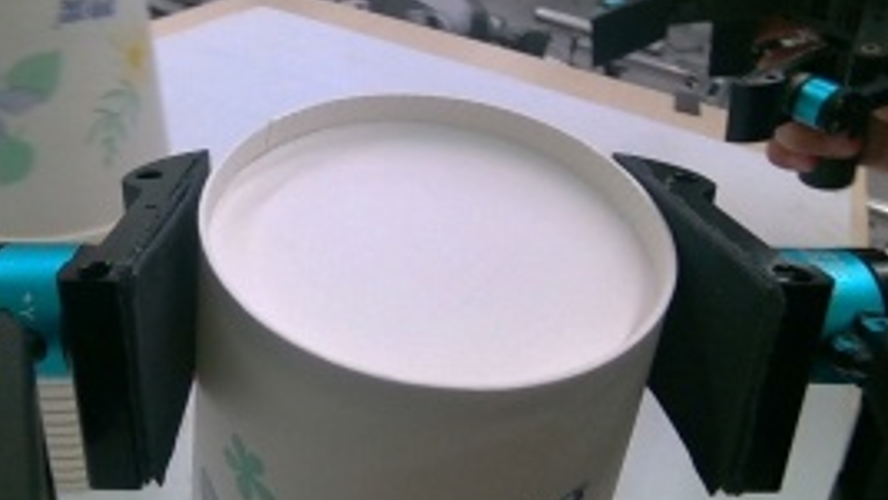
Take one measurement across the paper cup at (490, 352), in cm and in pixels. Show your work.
Real size ≈ 4.9 cm
Edge pixels: (202, 341), (649, 359)
Apparent size = √((649 - 202)² + (359 - 341)²) = 447 px
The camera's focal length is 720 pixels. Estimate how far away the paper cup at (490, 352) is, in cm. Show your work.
Distance from the camera = focal length × real size / apparent size = 720 × 4.9 / 447 = 7.9 cm
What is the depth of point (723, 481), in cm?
8.0
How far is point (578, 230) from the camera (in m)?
0.091
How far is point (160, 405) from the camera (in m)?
0.081
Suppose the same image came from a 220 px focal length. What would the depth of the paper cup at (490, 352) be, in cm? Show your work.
Distance from the camera = focal length × real size / apparent size = 220 × 4.9 / 447 = 2.4 cm
